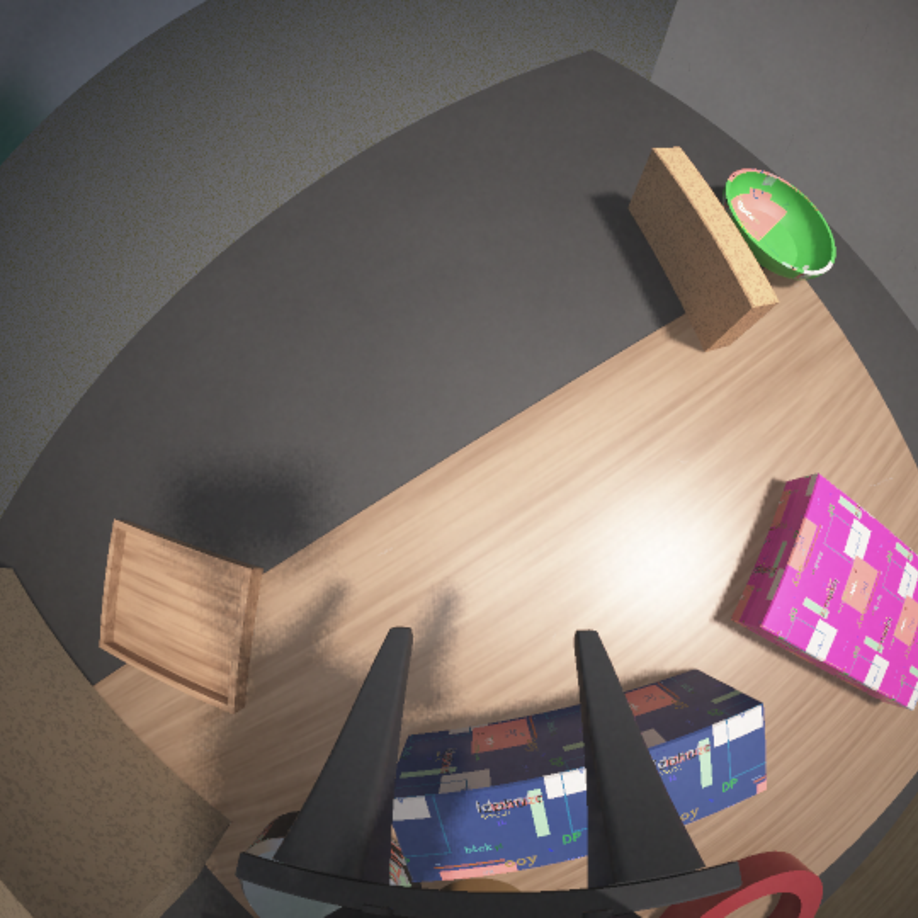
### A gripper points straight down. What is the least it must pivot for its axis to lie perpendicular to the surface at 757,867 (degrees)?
90

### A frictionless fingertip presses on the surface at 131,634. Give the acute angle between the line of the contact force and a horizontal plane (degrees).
90

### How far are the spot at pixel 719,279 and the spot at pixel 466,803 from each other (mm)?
227

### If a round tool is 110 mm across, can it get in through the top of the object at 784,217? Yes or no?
no

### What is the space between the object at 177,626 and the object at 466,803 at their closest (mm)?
79

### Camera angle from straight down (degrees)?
11

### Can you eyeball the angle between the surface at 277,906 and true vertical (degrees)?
90

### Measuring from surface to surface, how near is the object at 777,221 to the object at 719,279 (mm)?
30

